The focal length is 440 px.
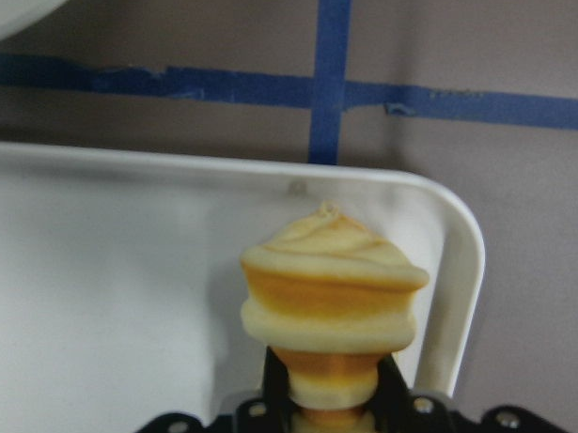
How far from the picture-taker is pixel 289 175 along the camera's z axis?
0.462 feet

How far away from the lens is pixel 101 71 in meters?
0.138

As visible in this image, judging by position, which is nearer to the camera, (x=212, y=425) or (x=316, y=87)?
(x=212, y=425)

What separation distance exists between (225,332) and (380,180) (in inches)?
3.27

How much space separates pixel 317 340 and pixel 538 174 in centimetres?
9.4

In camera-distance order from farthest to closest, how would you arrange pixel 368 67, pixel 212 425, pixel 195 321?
pixel 195 321 > pixel 368 67 > pixel 212 425

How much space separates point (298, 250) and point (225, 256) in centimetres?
3.8

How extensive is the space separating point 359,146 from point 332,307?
54 mm

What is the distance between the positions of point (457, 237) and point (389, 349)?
46mm

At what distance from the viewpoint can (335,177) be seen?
14.7 centimetres

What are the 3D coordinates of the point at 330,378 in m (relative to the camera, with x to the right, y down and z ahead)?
(0.012, 0.048, 0.130)

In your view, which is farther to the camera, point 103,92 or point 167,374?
point 167,374

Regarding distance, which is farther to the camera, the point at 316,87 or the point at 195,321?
the point at 195,321

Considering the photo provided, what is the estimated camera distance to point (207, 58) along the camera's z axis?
0.137 meters

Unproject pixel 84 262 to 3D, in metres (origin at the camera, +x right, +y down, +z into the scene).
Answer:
(-0.075, 0.017, 0.160)

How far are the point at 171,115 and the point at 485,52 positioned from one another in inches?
3.99

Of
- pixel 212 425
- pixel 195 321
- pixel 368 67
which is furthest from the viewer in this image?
pixel 195 321

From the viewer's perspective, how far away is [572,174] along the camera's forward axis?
0.146 meters

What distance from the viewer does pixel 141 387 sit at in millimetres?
179

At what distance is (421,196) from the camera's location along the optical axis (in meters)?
0.145

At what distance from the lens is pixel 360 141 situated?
14.4cm

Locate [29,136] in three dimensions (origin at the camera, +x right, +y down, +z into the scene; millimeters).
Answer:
(-86, -27, 146)

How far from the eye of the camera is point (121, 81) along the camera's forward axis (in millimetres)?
139
